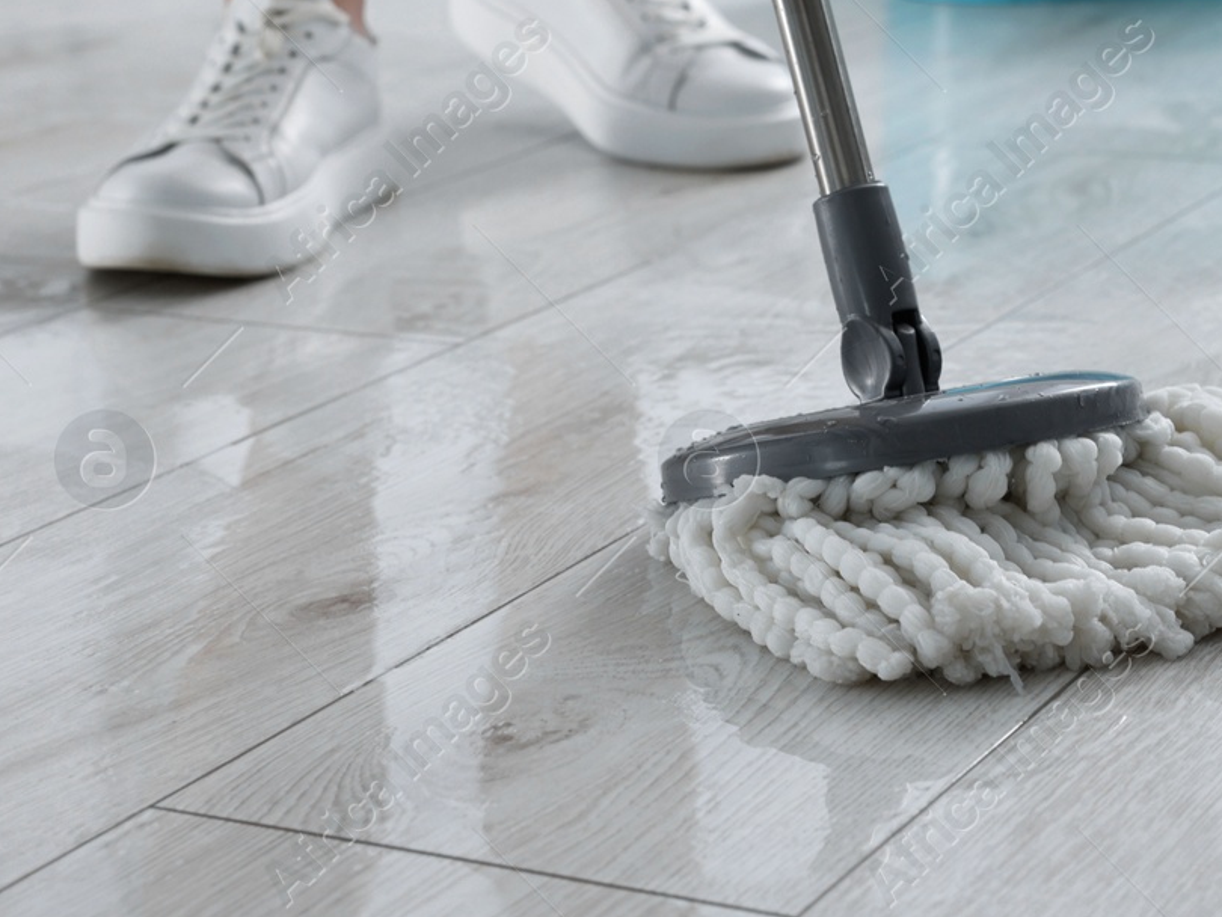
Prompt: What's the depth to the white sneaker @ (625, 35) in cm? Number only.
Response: 235

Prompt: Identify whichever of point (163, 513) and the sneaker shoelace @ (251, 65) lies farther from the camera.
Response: sneaker shoelace @ (251, 65)

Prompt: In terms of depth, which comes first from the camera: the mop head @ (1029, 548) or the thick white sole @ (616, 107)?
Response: mop head

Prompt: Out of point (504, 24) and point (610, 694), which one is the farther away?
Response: point (504, 24)

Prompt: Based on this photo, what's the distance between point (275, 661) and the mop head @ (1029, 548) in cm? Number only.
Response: 34

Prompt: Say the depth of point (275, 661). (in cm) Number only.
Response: 164

